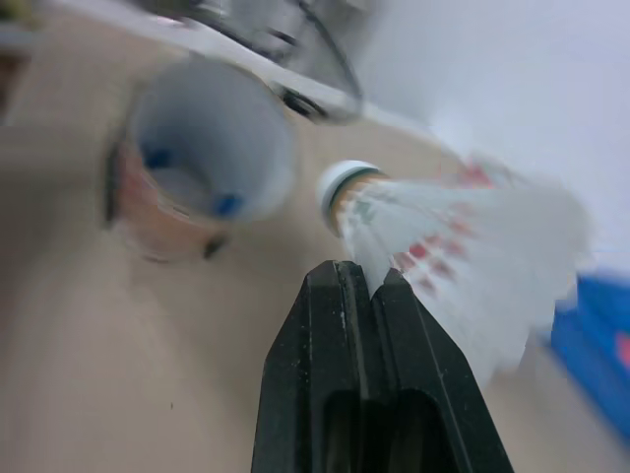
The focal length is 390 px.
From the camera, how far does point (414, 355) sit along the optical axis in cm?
6.1

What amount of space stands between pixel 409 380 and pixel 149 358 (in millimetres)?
185

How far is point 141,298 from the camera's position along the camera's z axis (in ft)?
0.747

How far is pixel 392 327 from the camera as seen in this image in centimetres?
6.5

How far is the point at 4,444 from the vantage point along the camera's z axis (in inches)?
5.92

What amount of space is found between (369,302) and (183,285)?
0.667 ft

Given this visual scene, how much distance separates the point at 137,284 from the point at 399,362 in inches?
8.36

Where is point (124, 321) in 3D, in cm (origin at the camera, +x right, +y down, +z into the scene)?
(-10.7, 4.7, 21.2)

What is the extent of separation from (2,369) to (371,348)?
18.5 centimetres

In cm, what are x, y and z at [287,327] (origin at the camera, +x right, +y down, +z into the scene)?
(-0.5, 1.6, 7.0)

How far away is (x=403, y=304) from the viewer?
70mm

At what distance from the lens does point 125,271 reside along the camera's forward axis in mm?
235

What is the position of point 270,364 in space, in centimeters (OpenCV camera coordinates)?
(-0.8, 2.1, 6.4)

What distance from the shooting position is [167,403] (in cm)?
19.2

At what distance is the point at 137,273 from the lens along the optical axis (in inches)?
9.37

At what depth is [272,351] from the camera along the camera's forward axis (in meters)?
0.066

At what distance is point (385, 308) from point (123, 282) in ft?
0.677
